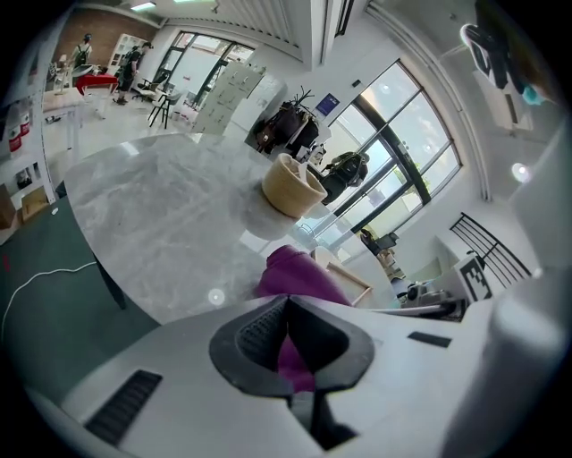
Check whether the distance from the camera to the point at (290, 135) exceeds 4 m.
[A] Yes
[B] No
B
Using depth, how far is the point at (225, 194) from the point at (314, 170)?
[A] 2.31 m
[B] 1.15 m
A
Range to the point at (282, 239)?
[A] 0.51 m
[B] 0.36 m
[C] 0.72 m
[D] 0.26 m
D
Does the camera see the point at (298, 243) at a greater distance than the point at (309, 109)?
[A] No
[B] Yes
A
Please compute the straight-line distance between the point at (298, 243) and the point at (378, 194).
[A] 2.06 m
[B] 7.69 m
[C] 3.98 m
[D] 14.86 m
C
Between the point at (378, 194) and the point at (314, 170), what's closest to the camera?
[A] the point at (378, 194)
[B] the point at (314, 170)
B
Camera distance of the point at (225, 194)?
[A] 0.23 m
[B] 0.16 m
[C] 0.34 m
A
